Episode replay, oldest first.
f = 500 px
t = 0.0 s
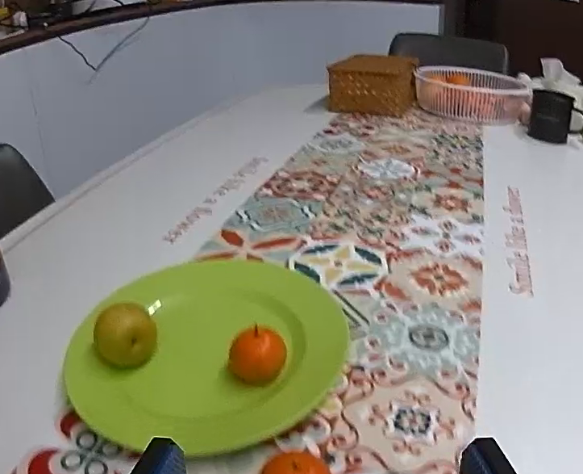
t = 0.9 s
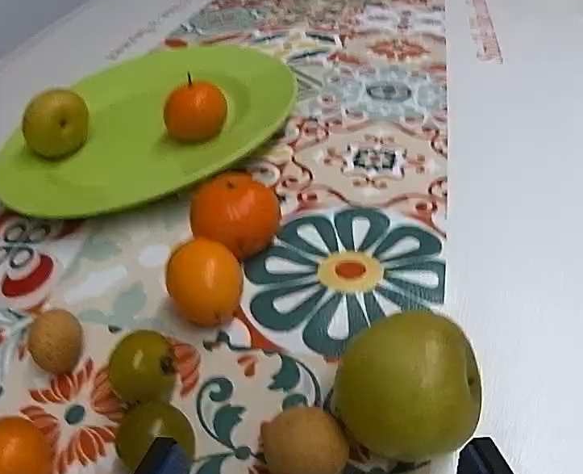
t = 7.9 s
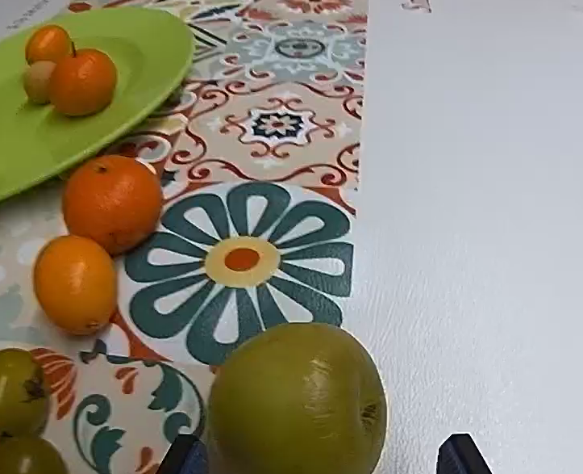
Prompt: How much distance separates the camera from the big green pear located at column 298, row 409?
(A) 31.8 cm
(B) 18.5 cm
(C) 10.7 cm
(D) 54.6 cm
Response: C

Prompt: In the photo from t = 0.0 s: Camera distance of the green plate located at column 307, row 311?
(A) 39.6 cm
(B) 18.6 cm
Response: A

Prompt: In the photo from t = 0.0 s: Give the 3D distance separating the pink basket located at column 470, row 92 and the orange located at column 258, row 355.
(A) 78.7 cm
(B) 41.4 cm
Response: A

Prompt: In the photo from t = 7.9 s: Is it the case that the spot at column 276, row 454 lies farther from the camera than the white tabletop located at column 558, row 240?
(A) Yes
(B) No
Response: B

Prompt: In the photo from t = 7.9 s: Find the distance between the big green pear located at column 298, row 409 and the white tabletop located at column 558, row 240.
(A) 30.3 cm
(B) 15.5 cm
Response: B

